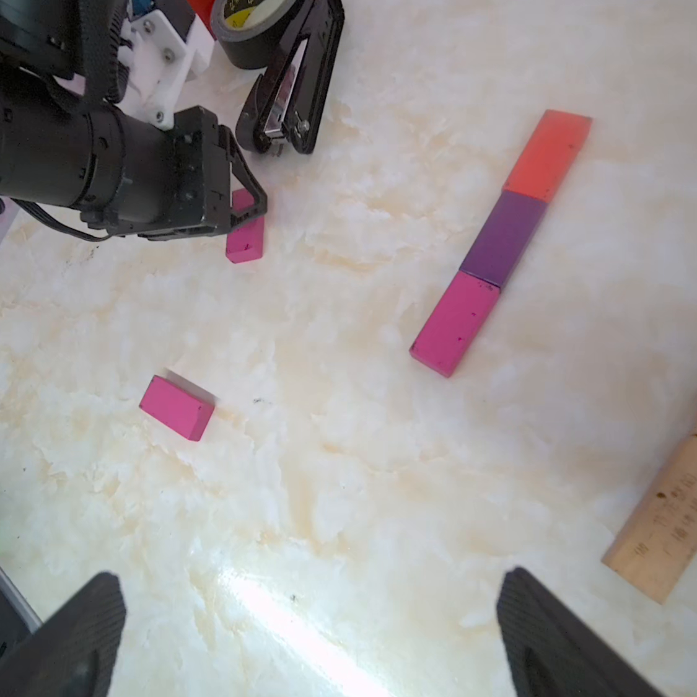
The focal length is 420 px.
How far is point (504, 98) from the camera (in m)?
0.31
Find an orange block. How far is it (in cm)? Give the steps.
Position in the image: (561, 133)
Endpoints: (526, 195), (572, 114)
Span in pixels = √((572 − 526)² + (195 − 114)²) = 93 px
Actual span ≈ 5.9 cm
Depth = focal length × actual span ÷ span in pixels = 420 × 5.9 ÷ 93 = 26.6 cm
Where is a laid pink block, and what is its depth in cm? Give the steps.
Position in the image: (445, 337)
Endpoints: (427, 366), (480, 280)
Span in pixels = √((480 − 427)² + (366 − 280)²) = 101 px
Actual span ≈ 6.2 cm
Depth = focal length × actual span ÷ span in pixels = 420 × 6.2 ÷ 101 = 25.8 cm
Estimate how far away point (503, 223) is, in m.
0.27
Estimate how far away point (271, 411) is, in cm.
31.7
